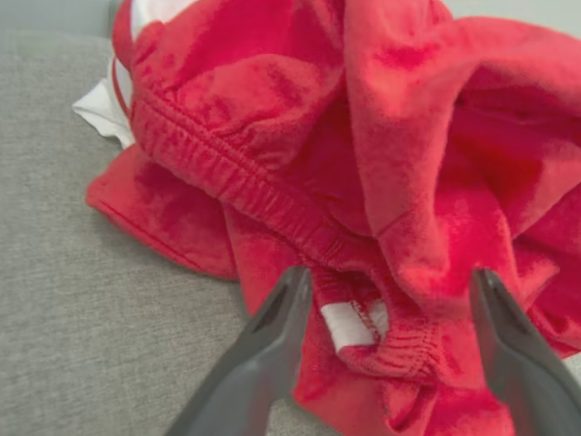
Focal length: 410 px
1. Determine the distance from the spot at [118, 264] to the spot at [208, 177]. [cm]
Straight line: 5.8 centimeters.
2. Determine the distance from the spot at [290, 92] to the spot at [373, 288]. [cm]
Straight line: 7.0 centimeters.
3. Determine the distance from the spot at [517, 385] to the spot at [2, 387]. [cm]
Straight line: 14.7 centimeters.
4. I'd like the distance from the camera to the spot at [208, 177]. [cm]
Close to 13.3 centimeters.
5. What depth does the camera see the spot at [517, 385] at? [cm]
It's about 6.7 centimeters away.
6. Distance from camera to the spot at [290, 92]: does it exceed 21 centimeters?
no
